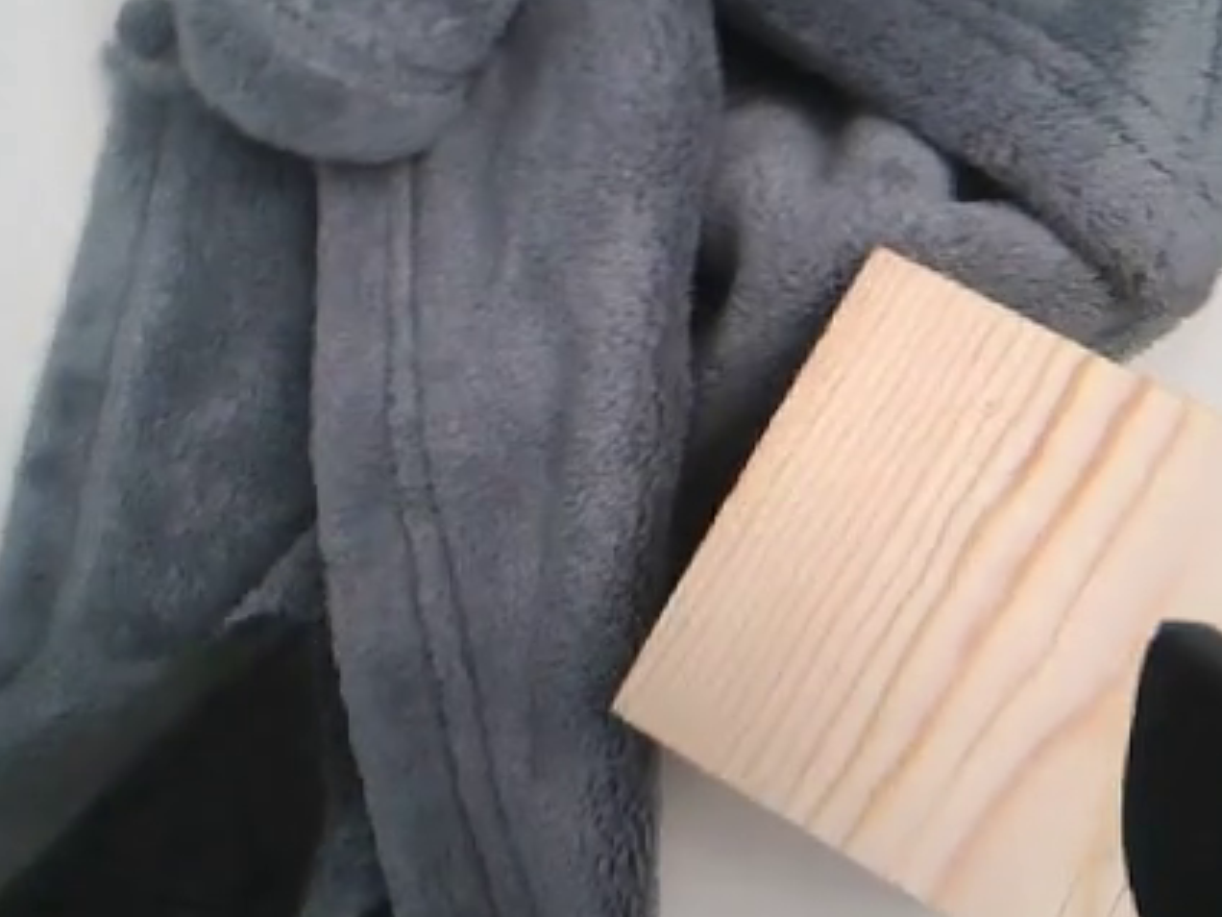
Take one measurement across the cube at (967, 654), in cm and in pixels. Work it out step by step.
Real span ≈ 8.1 cm
Endpoints: (860, 864), (1116, 364)
Span in the image = √((1116 - 860)² + (864 - 364)²) = 562 px
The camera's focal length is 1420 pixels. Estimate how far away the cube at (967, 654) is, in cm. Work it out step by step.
Distance from the camera = focal length · real span / span in the image = 1420 · 8.1 / 562 = 20.5 cm
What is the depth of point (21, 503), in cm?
30.6
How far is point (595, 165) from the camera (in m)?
0.246
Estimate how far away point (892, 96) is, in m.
0.242
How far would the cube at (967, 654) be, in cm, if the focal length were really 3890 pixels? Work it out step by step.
Distance from the camera = focal length · real span / span in the image = 3890 · 8.1 / 562 = 56.1 cm
